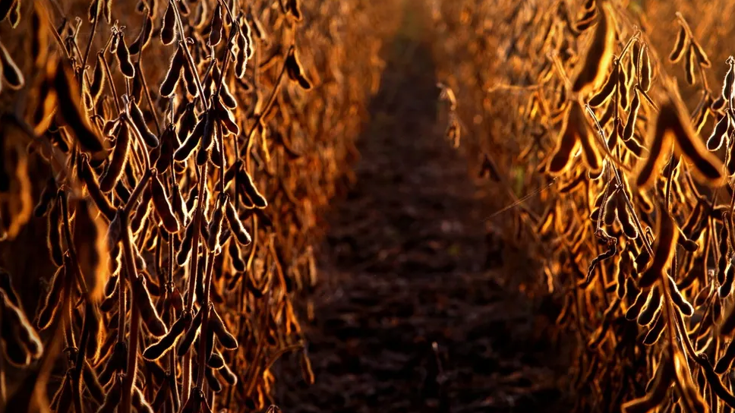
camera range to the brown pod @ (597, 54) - 0.493 metres
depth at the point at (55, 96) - 0.464 metres
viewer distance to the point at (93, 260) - 0.443 metres
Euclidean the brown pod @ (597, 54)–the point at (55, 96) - 0.276 metres
